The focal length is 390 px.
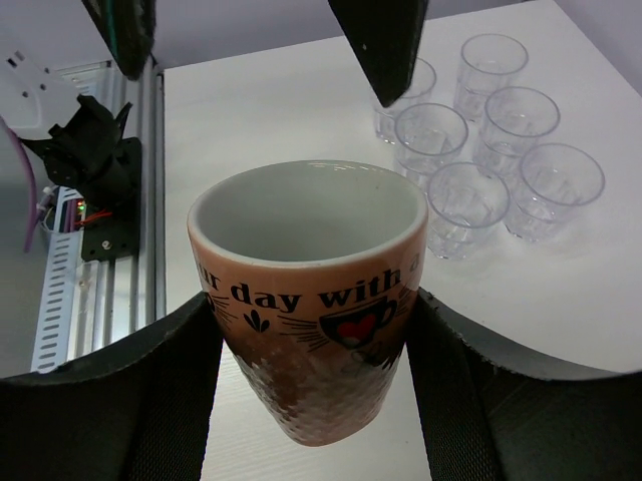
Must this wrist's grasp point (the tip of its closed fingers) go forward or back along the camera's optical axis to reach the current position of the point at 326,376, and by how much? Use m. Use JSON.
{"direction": "back", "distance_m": 0.037}

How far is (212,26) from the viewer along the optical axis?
2.254 feet

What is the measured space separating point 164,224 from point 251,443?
0.291m

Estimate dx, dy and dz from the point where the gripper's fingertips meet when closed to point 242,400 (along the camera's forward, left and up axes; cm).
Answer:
(24.8, 7.6, -14.1)

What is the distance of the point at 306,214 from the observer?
14.6cm

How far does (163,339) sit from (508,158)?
0.475m

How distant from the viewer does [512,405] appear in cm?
6.9

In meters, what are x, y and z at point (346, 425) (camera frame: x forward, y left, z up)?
(0.139, -0.010, -0.065)

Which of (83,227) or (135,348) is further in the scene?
(83,227)

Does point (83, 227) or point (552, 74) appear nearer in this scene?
point (83, 227)

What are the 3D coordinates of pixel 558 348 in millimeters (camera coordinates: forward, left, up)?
(401, -247, -110)

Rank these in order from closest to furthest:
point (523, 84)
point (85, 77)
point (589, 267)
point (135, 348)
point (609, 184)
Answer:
1. point (135, 348)
2. point (589, 267)
3. point (609, 184)
4. point (523, 84)
5. point (85, 77)

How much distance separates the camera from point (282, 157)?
21.79 inches

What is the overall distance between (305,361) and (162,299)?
0.401 meters

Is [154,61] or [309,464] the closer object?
[309,464]

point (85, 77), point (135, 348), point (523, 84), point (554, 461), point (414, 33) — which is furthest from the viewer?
point (85, 77)

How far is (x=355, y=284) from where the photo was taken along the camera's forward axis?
9.0 centimetres

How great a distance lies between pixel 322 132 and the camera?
0.572m

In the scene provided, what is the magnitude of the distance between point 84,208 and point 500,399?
0.587 meters

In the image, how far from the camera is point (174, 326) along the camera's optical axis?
105mm

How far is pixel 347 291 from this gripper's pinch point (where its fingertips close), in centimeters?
6.0

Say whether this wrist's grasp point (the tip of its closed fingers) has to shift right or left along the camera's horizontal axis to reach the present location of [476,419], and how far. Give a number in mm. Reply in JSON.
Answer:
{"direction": "right", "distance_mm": 36}

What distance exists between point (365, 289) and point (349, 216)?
2.15 inches

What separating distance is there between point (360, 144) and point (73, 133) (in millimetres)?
351

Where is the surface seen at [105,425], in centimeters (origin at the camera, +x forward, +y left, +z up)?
(6.9, 3.8, -3.3)

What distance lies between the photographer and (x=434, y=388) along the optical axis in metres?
0.116

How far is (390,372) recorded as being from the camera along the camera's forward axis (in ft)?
0.434
